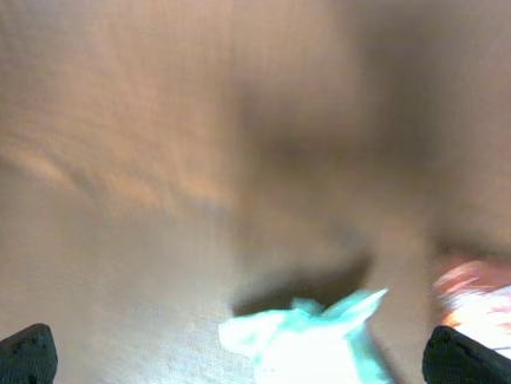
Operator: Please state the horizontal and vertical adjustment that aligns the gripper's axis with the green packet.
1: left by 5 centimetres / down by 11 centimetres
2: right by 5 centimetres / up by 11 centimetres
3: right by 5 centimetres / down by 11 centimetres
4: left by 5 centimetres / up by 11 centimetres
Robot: 3
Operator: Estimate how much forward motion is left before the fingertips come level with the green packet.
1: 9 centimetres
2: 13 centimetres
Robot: 1
